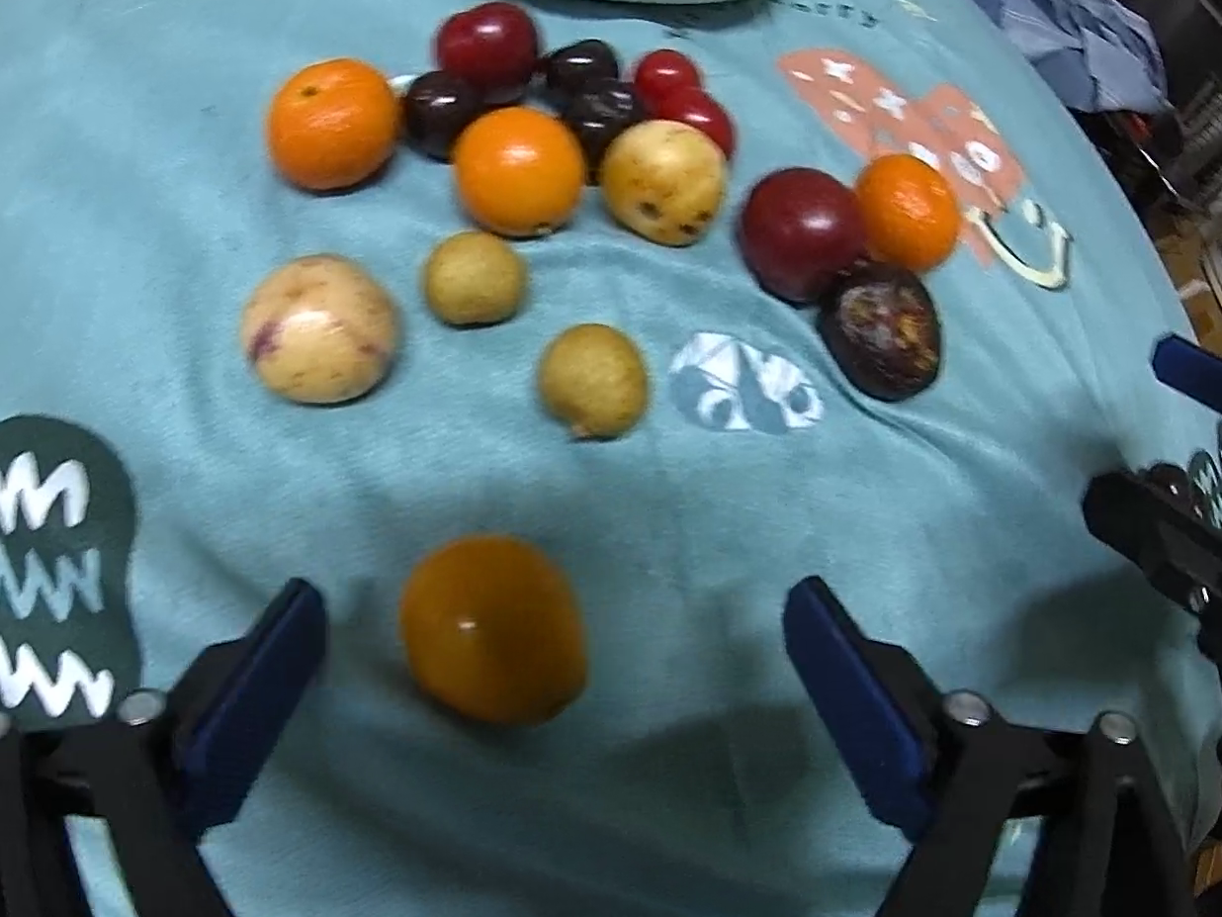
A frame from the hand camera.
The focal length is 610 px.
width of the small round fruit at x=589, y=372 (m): 0.03
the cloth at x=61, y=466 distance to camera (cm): 12
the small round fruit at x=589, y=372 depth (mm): 145
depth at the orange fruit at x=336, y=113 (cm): 16
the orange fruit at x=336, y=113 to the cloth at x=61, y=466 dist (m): 0.13
